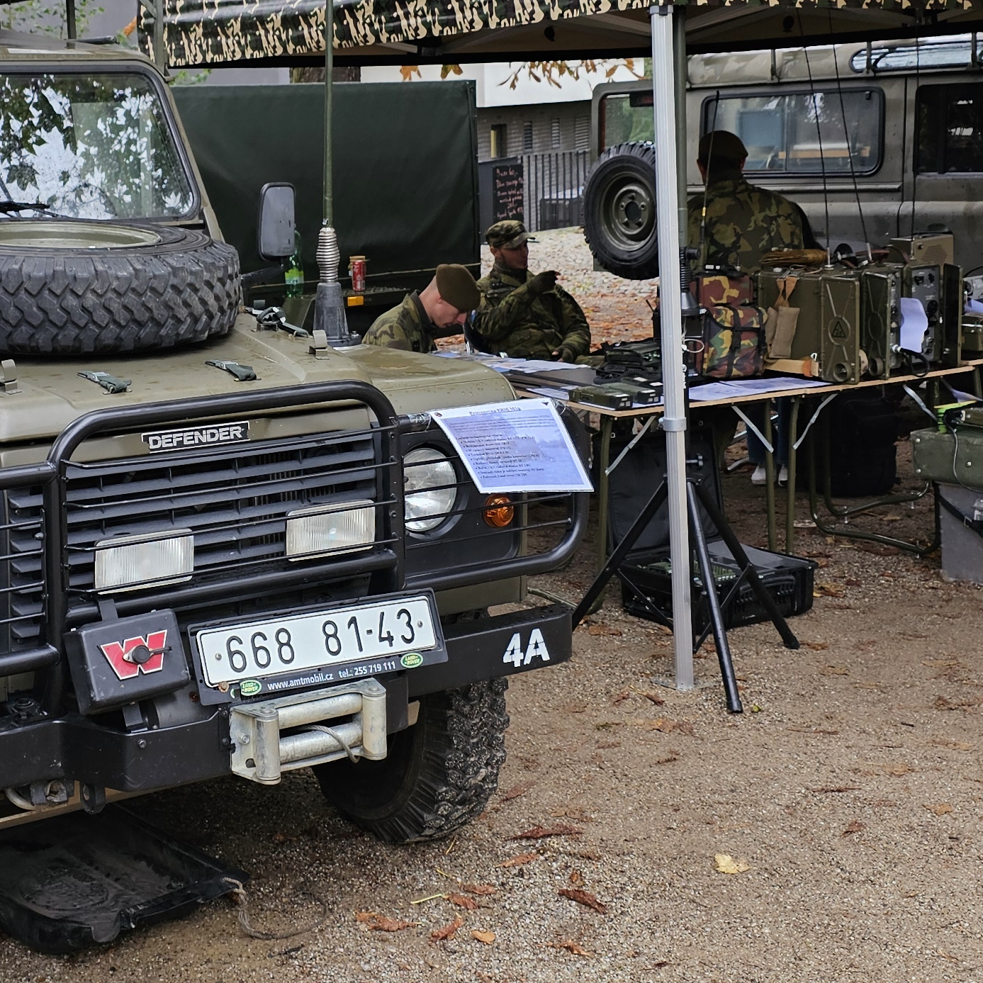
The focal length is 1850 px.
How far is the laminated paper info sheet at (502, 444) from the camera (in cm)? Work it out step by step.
Endpoints: (431, 412), (592, 489)
Real span ≈ 38.4 cm
Span in pixels = √((592 − 431)² + (489 − 412)²) = 178 px
Depth = focal length × real span ÷ span in pixels = 1850 × 38.4 ÷ 178 = 399.1 cm
